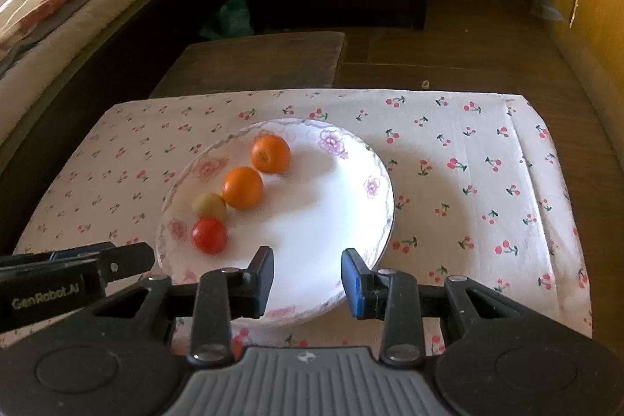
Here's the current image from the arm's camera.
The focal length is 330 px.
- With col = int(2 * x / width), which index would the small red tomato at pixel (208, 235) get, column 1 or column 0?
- Column 0
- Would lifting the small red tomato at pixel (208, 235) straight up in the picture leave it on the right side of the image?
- No
